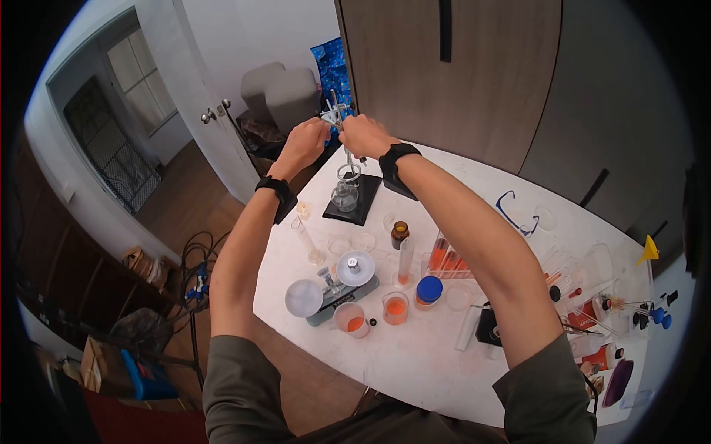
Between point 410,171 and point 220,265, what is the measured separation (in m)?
0.280

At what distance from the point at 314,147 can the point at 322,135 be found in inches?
1.25

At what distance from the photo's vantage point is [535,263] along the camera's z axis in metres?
0.161

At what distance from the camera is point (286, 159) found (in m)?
0.391

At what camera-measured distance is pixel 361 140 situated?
0.333 metres

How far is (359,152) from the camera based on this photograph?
0.344 m

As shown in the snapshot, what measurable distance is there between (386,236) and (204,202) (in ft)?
6.409

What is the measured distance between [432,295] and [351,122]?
35.1 cm

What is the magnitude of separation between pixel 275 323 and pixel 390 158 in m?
0.465

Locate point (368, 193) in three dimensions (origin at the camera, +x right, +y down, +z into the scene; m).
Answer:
(0.041, -0.085, 0.684)

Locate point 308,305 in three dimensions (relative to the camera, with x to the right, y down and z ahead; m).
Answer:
(-0.092, 0.166, 0.423)

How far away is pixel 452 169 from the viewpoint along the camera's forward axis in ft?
2.441

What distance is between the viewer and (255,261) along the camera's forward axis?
0.312 metres

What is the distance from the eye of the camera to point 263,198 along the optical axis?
0.342 metres

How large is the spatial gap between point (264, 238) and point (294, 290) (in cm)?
15.6

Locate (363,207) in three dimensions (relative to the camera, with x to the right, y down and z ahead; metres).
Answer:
(0.025, -0.040, 0.661)

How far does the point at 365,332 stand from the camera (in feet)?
1.499

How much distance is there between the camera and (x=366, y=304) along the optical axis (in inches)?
19.75
